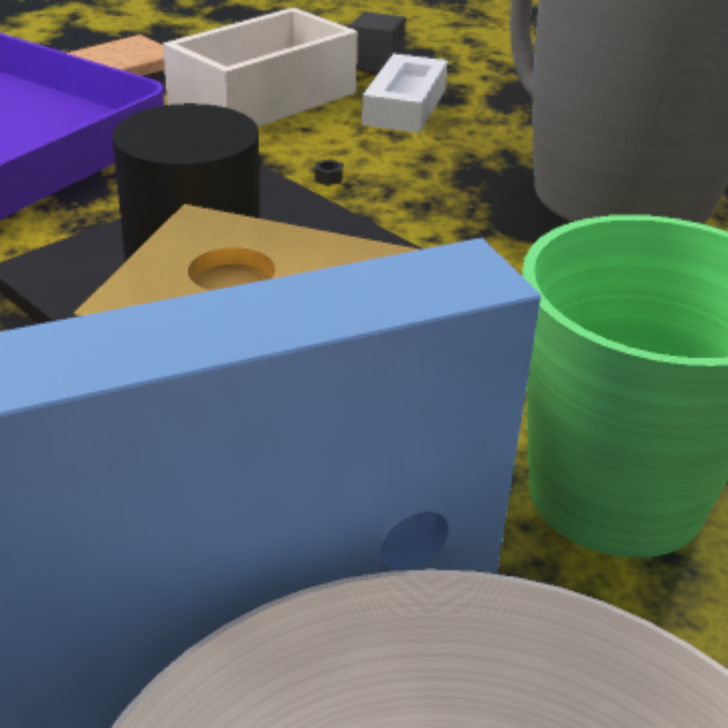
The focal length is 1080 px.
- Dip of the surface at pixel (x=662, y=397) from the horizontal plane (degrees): 81°
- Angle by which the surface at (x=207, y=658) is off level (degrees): 68°
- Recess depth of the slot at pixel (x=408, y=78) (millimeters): 7 mm
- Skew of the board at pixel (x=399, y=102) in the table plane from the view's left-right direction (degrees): 74°
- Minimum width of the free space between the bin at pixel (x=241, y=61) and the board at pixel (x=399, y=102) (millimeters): 15 mm
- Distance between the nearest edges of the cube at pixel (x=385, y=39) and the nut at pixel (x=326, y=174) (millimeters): 129 mm
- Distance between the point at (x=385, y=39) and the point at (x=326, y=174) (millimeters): 144 mm
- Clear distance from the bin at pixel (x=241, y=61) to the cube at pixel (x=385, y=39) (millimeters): 21 mm
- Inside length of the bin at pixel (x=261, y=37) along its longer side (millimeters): 80 mm
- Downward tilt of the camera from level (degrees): 36°
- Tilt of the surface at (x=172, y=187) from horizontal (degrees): 90°
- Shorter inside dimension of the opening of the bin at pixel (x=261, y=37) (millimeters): 42 mm
